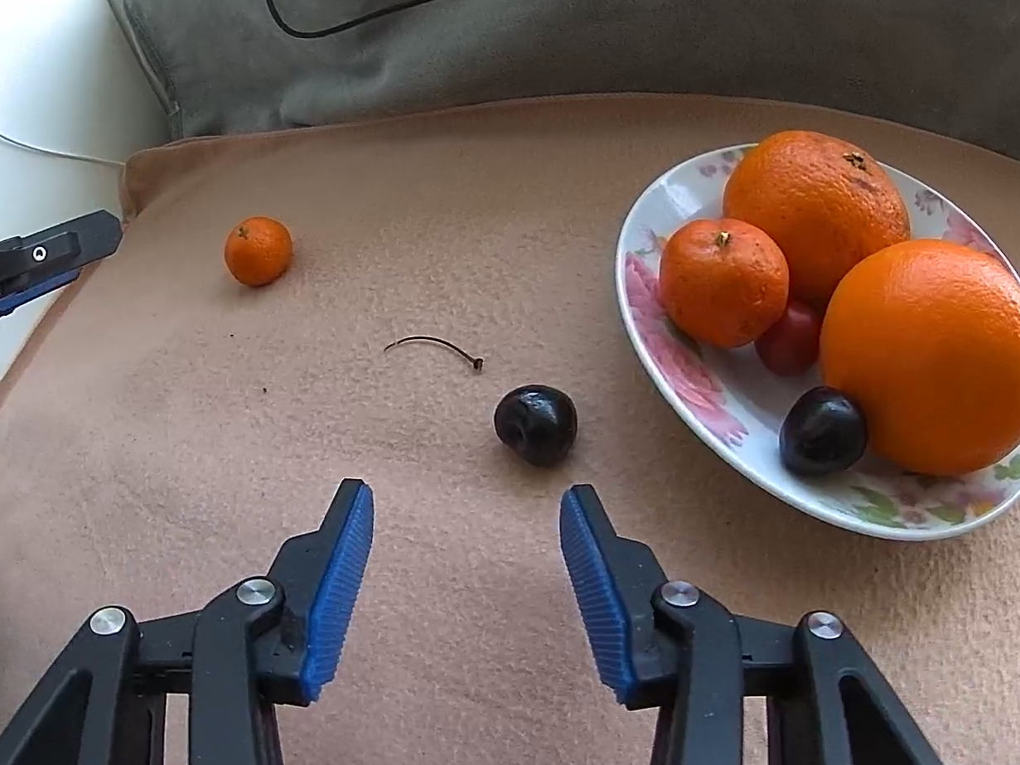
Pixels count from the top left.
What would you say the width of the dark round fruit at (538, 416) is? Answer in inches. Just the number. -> 1.0
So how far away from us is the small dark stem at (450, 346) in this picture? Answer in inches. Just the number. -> 7.7
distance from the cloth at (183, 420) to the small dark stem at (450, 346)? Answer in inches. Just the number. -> 5.1
